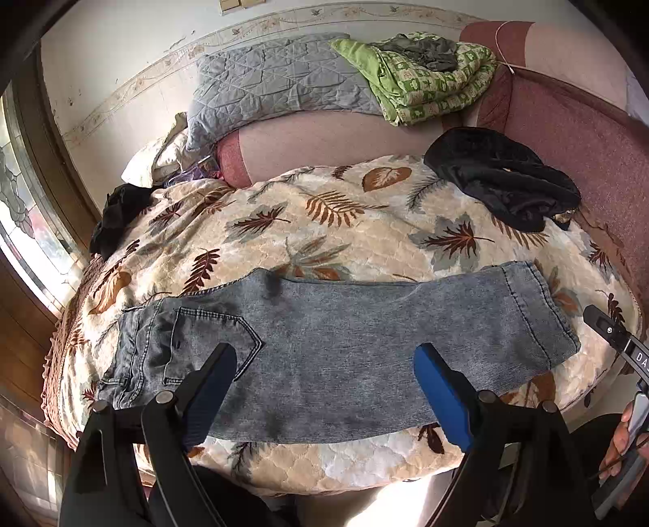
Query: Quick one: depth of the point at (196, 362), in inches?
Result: 10.6 in.
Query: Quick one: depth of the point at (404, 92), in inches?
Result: 18.5 in.
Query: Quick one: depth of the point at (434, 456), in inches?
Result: 7.4 in.
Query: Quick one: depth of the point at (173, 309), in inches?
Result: 12.3 in.
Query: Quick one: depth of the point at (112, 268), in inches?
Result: 20.3 in.
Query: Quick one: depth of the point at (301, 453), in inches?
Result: 8.3 in.
